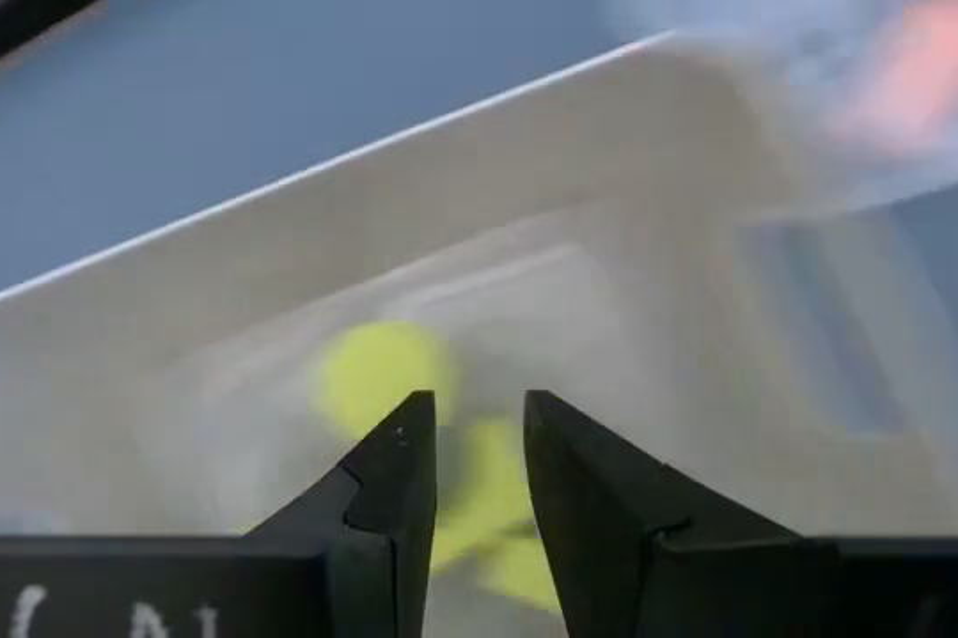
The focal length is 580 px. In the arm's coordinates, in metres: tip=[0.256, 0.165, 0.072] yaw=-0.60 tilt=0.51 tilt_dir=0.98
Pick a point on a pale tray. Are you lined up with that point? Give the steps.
Pale tray: pixel (384, 195)
Where the gripper would land: (458, 422)
Error right in the picture ≈ -0.026 m
Error up in the picture ≈ 0.078 m
Picture right, in the arm's axes = (cos(yaw), sin(yaw)) = (cos(-0.60), sin(-0.60)) = (0.825, -0.565)
Picture up, in the arm's axes = (-sin(yaw), cos(yaw)) = (0.565, 0.825)
Move = error right · picture right + error up · picture up = -0.026 · (0.825, -0.565) + 0.078 · (0.565, 0.825) = (0.023, 0.079) m
Target = tip + move = (0.256, 0.165) + (0.023, 0.079) = (0.279, 0.244) m
Length of the move = √(0.023² + 0.079²) = 0.082 m
Lined up (within 0.02 m)? 0.082 ≥ 0.02, so no
